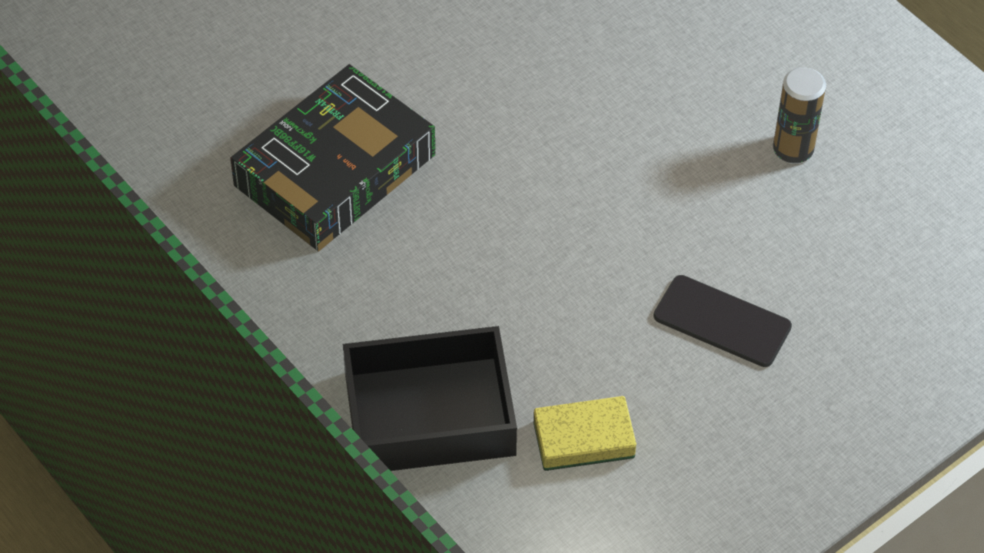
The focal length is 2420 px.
Estimate the distance from the camera to the can at (799,115).
[A] 6.05 meters [B] 12.23 meters [C] 3.00 meters [D] 1.48 meters
=> [C] 3.00 meters
How far into the scene is the sponge at (584,433), counting from the camera?
[A] 1.62 meters [B] 8.41 meters [C] 2.81 meters [D] 4.86 meters
=> [C] 2.81 meters
I want to know how far the phone at (723,320) is from the camera.
[A] 1.90 meters [B] 4.51 meters [C] 6.94 meters [D] 2.93 meters
=> [D] 2.93 meters
Range to the spot at pixel (373,139)?
[A] 5.98 meters [B] 11.83 meters [C] 3.02 meters [D] 23.42 meters
=> [C] 3.02 meters
How far does the spot at pixel (243,188) lie from the point of view of this shot?
[A] 6.08 meters [B] 3.03 meters
=> [B] 3.03 meters
What depth does the camera see the spot at pixel (416,431) at?
[A] 2.84 meters [B] 1.65 meters
=> [A] 2.84 meters
What distance separates the spot at pixel (313,216) from the camera?
[A] 20.66 meters [B] 2.95 meters [C] 5.65 meters [D] 10.80 meters
=> [B] 2.95 meters
Distance of the spot at pixel (96,185) relative to the bin at (432,398)?
[A] 2.96 meters [B] 1.62 meters [C] 0.89 meters [D] 0.48 meters
=> [D] 0.48 meters
